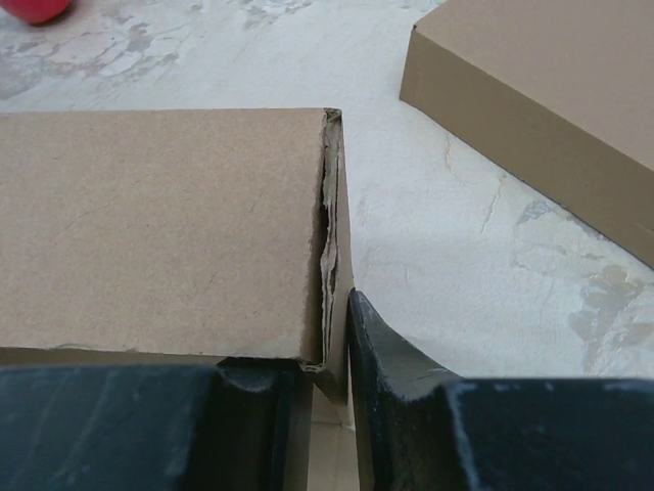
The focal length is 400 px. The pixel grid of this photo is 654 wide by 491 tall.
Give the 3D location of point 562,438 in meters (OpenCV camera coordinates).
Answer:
(0.017, 0.014, 0.030)

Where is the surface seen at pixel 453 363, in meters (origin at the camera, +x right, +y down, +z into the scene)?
(0.070, 0.066, 0.238)

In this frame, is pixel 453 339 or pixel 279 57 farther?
pixel 279 57

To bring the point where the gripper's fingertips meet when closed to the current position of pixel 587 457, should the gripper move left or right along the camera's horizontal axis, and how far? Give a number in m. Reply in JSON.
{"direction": "right", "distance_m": 0.020}

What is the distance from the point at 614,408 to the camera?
1.25 inches

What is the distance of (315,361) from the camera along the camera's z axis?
7.9 centimetres

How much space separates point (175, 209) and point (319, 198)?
31 millimetres

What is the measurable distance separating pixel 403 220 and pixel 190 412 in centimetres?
26.2

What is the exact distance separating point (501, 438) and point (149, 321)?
2.62 inches

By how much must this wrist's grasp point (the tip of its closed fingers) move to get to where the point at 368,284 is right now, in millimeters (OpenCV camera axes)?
(23, 4, 116)

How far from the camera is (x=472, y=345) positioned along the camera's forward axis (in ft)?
0.794

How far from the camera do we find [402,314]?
254mm

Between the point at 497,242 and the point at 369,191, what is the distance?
0.096m

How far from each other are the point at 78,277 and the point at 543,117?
0.261 metres

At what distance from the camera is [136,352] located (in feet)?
0.245

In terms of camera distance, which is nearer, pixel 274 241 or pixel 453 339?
pixel 274 241

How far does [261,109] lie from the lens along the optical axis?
0.095 m

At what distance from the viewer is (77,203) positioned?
9.0 centimetres

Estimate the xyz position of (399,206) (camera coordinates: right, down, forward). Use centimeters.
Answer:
(4.6, -3.3, 29.1)

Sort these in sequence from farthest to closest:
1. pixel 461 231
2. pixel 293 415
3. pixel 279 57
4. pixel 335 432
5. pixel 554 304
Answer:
pixel 279 57
pixel 461 231
pixel 554 304
pixel 335 432
pixel 293 415

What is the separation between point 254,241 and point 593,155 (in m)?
0.237

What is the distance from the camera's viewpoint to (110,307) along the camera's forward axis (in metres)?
0.078

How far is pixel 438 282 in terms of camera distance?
0.859 feet

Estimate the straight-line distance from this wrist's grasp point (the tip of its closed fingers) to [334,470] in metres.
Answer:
0.122

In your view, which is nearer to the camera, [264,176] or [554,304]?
[264,176]

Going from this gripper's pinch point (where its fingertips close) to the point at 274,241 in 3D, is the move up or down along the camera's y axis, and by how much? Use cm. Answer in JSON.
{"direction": "up", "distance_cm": 2.0}

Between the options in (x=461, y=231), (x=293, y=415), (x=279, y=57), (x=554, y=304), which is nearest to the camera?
(x=293, y=415)
